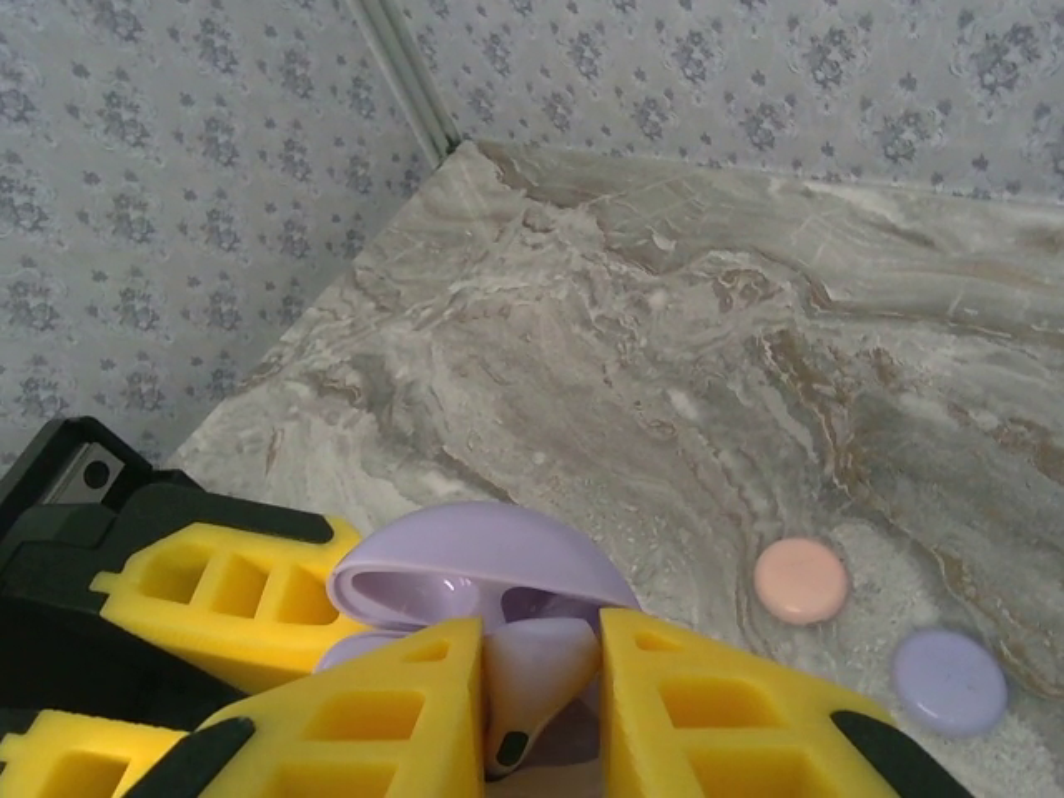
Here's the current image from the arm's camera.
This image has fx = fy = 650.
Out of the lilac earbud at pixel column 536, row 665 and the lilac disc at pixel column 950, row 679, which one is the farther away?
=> the lilac disc
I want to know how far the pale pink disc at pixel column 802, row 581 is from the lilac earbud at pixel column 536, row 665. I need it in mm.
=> 327 mm
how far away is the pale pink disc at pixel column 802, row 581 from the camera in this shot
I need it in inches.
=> 14.4 in
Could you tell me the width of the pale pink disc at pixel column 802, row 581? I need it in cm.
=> 5.1 cm
